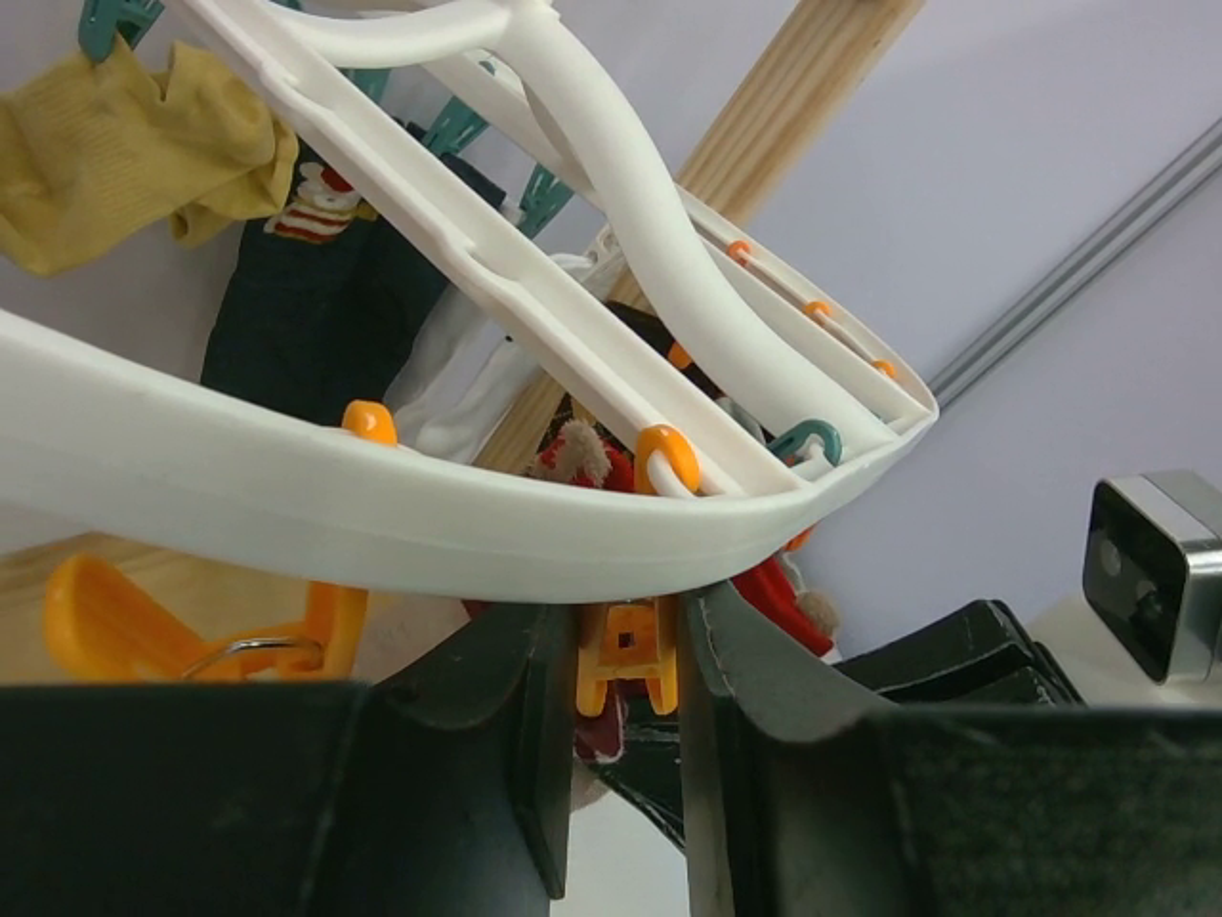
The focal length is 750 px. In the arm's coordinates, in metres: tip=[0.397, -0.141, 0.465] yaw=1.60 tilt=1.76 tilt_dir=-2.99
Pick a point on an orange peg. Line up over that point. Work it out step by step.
Orange peg: pixel (627, 650)
Spot straight below the gripper: (625, 555)
Gap right in the image ≈ 0.001 m
Gap up in the image ≈ -0.021 m
Image right, in the arm's axes = (cos(yaw), sin(yaw)) = (cos(1.60), sin(1.60)) = (-0.029, 1.000)
Image up, in the arm's axes = (-sin(yaw), cos(yaw)) = (-1.000, -0.029)
Move = gap right × image right + gap up × image up = 0.001 × (-0.029, 1.000) + (-0.021) × (-1.000, -0.029) = (0.021, 0.002) m
Goal = tip + move = (0.397, -0.141) + (0.021, 0.002) = (0.418, -0.139) m
Length of the move = √(0.021² + 0.002²) = 0.021 m
Lined up before moving (within 0.02 m)? 0.021 ≥ 0.02, so no
